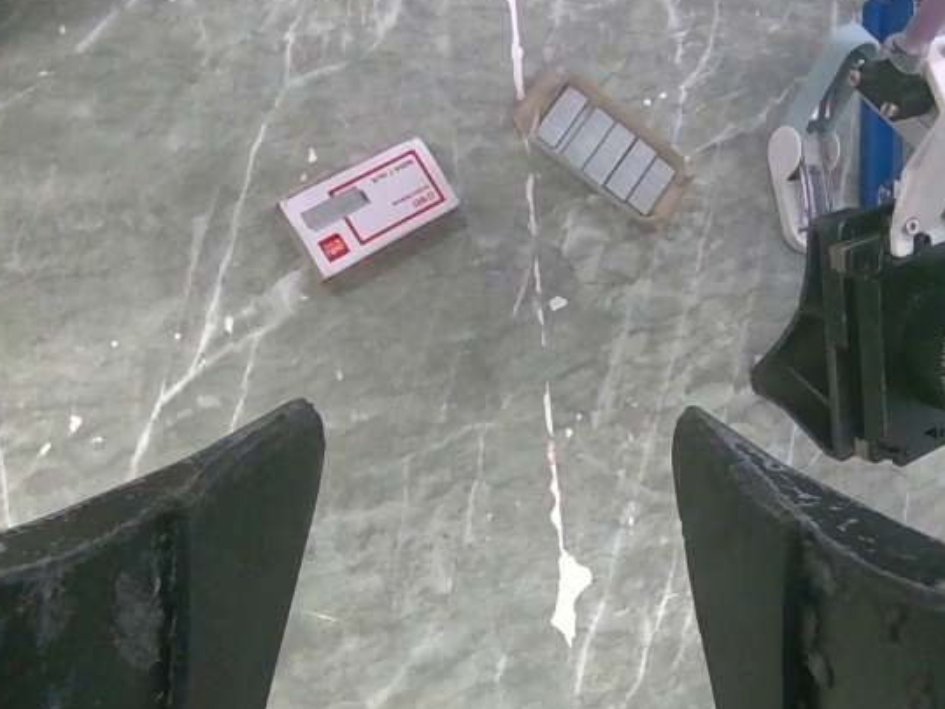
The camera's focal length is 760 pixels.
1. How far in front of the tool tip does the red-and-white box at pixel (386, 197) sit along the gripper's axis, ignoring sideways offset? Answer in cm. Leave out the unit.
16.8
